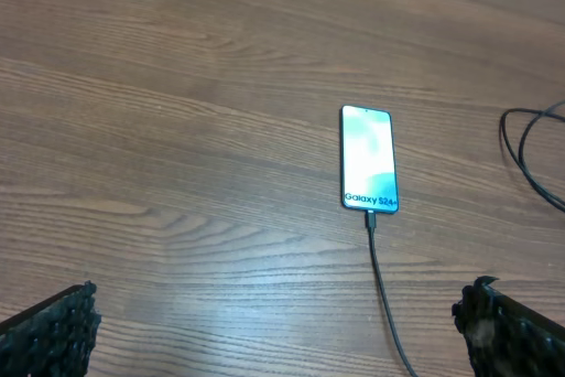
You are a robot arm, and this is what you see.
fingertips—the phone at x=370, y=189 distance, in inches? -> 16 inches.
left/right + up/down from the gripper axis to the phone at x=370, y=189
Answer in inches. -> Right: 5 inches, then down: 6 inches.
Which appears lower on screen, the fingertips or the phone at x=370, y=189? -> The fingertips.
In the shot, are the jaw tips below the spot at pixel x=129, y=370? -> No.
